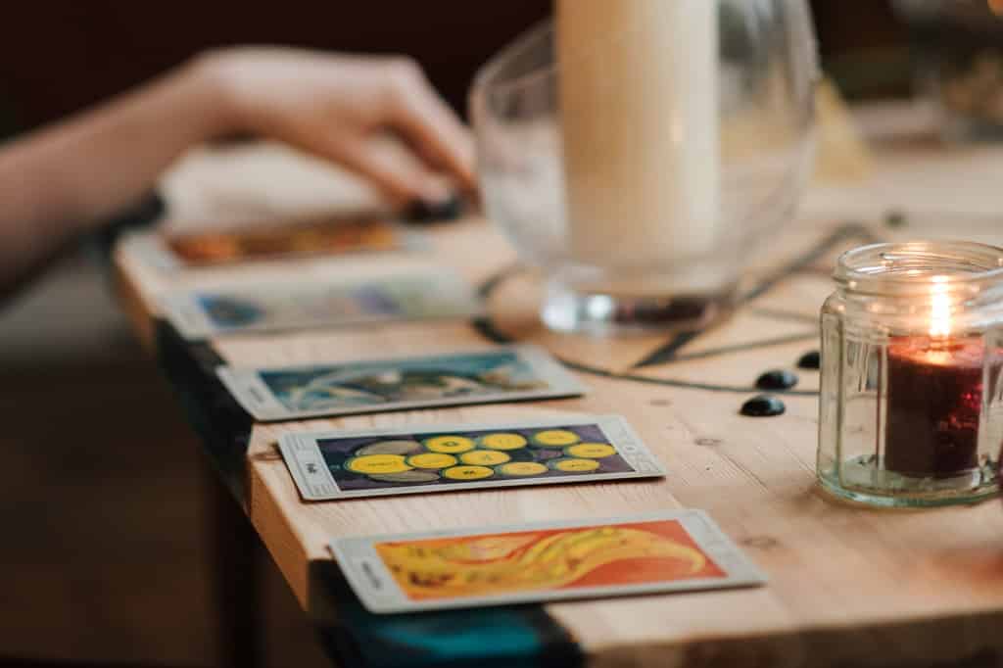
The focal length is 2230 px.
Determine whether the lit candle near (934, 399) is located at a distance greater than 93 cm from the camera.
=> no
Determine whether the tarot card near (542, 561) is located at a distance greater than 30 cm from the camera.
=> yes
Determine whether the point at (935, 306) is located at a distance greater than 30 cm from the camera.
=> yes
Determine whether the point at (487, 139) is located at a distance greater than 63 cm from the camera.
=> yes
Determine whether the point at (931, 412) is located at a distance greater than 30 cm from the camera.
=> yes
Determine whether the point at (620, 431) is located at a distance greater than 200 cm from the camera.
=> no
